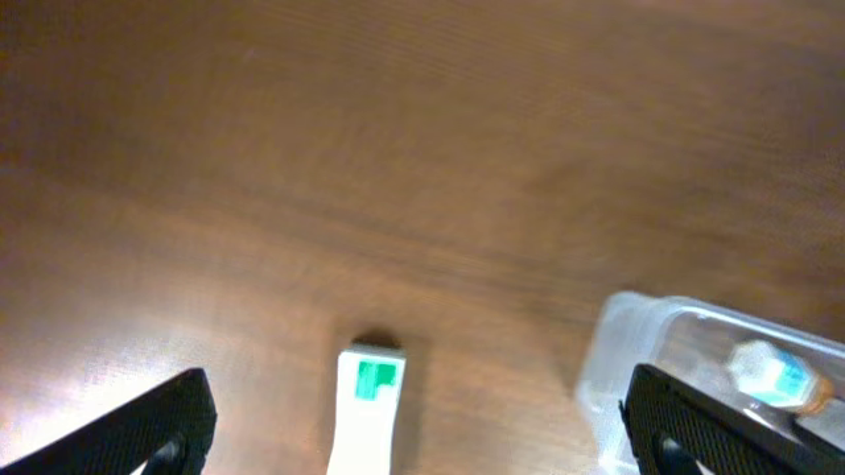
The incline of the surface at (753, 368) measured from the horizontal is 76 degrees.
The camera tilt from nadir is 2 degrees.
